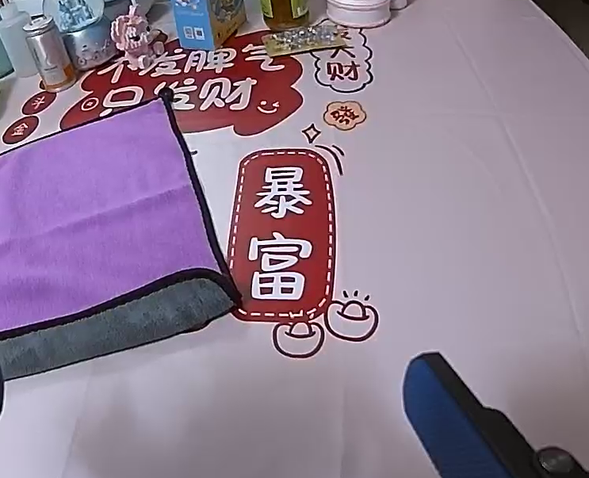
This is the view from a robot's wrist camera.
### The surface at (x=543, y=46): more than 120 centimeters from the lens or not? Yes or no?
no

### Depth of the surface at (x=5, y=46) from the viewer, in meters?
0.676 meters

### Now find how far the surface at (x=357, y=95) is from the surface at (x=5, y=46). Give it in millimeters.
596 millimeters

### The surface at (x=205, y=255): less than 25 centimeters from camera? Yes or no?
no

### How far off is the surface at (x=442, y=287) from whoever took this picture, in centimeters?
40.3 centimeters

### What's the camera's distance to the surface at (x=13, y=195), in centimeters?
49.7 centimeters

